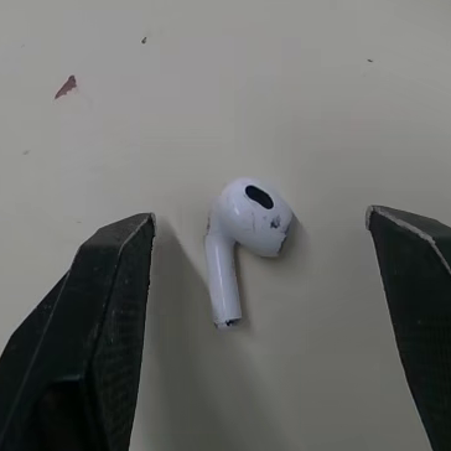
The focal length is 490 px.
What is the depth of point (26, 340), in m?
0.064
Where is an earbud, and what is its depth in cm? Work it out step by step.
Position in the image: (244, 231)
Endpoints: (211, 300), (267, 187)
Size in the image = sqrt((267 - 211)^2 + (300 - 187)^2) = 126 px
Actual size ≈ 2.6 cm
Distance = focal length * actual size / size in the image = 490 * 2.6 / 126 = 10.1 cm
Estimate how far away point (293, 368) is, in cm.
9.8
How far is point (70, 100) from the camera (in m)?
0.120
